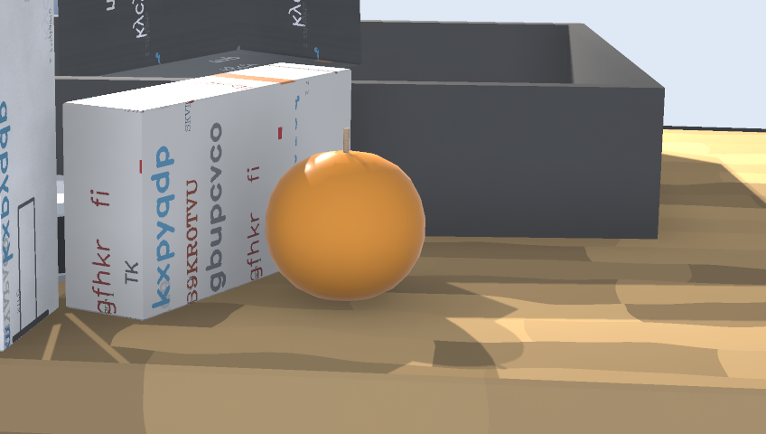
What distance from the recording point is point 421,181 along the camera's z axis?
0.922 metres

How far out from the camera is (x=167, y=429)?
704mm

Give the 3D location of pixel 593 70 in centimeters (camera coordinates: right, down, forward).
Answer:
(12.1, -8.4, 108.7)

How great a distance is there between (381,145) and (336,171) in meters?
0.145

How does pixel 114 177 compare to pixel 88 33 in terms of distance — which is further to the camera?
pixel 88 33

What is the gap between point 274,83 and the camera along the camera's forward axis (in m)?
0.828

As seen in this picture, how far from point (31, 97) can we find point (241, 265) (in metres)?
0.134

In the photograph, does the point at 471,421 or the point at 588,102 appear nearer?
the point at 471,421

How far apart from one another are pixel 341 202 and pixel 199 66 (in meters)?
0.307

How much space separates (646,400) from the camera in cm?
68.8

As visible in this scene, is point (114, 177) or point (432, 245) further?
point (432, 245)

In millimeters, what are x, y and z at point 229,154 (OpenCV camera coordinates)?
(-65, -27, 802)

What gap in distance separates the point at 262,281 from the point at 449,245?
0.382 ft

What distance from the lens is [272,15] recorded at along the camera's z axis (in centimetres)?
101.5

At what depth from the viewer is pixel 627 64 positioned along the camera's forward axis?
1004mm

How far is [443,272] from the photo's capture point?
0.854m

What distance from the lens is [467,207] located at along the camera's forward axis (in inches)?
36.45
